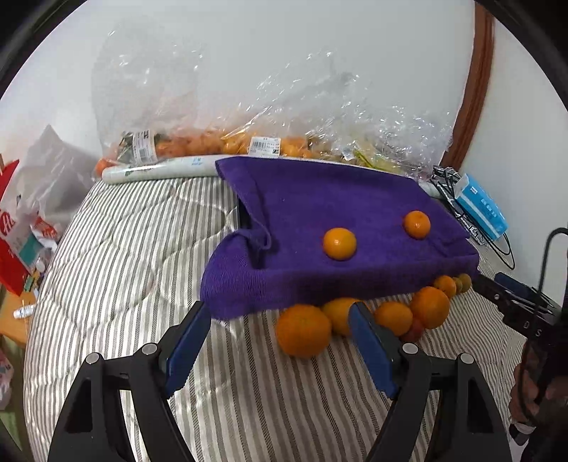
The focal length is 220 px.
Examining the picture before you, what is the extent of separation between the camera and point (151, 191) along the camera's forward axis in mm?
275

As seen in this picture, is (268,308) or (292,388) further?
(268,308)

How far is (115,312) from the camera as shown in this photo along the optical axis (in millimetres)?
149

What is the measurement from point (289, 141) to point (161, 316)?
34.1 centimetres

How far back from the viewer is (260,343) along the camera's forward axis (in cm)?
16.0

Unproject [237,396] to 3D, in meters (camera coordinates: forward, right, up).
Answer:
(0.126, -0.031, -0.106)

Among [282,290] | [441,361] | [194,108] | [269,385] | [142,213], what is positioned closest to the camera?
[441,361]

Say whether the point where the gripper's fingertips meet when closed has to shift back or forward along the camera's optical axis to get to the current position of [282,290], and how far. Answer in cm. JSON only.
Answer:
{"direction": "forward", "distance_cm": 3.6}

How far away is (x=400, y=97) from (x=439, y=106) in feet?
0.570

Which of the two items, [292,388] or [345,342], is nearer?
[292,388]

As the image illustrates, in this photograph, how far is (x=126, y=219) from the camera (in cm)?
22.9

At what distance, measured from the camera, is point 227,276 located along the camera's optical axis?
0.519ft

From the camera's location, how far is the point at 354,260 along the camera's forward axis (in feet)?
0.753

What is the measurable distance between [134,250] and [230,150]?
0.247 m

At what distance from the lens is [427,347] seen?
16.6cm

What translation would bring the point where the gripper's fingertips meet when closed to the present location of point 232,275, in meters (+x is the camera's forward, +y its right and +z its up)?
(0.027, -0.035, 0.013)

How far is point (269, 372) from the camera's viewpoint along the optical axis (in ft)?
0.470

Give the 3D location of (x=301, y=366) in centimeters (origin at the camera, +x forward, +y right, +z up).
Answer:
(14.9, 1.7, -9.2)

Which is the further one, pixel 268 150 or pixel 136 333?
pixel 268 150

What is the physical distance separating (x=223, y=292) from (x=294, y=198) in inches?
7.08

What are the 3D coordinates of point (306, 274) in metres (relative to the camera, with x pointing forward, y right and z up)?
(0.166, 0.020, -0.021)

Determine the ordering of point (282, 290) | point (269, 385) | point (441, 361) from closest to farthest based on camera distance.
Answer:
point (441, 361) < point (269, 385) < point (282, 290)

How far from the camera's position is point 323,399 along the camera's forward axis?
0.432 feet

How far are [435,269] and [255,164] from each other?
27.0 cm

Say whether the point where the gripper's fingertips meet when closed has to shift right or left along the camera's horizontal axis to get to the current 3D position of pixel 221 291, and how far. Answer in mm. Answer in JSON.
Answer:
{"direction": "left", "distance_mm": 44}

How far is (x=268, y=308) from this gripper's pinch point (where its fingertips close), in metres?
0.053

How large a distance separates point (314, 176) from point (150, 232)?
24.3cm
